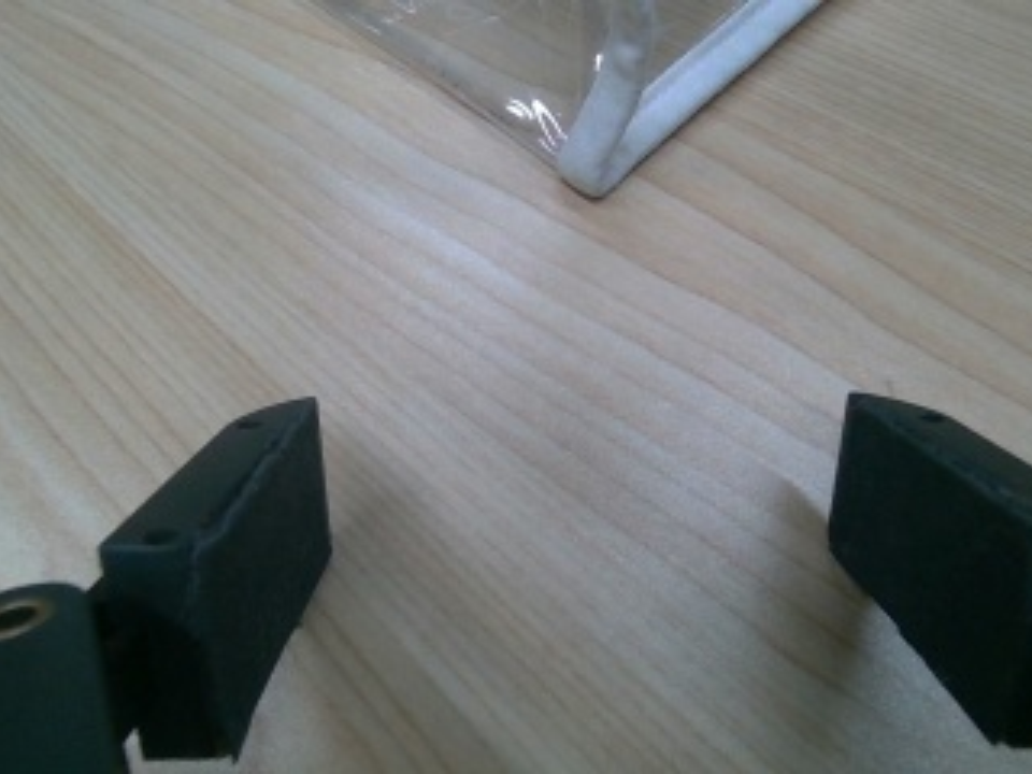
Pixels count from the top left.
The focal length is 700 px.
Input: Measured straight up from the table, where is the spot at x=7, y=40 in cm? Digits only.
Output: 0.0
